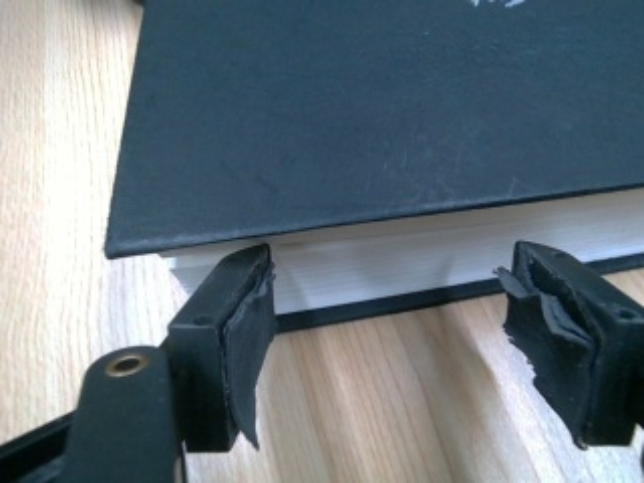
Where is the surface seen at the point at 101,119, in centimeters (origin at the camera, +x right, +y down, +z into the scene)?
(-7.9, -4.4, 16.3)

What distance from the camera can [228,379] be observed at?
0.222 feet

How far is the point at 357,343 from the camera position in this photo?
116 mm

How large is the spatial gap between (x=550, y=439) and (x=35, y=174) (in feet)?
0.56

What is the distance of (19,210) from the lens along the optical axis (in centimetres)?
14.3

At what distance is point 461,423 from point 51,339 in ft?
0.36

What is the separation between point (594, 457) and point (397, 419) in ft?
0.15

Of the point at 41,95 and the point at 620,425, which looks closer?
the point at 620,425

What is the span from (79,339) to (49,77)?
11.3cm

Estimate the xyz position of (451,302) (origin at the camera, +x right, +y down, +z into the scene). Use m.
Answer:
(0.037, 0.017, 0.121)

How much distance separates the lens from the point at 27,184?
149mm

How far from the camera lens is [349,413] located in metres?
0.11

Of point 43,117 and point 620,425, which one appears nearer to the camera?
point 620,425

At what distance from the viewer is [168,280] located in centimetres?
12.8

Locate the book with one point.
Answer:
(433,99)

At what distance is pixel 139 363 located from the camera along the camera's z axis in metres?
0.07

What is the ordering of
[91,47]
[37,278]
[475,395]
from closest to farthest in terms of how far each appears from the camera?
[475,395]
[37,278]
[91,47]

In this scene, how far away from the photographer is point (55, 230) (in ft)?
0.46
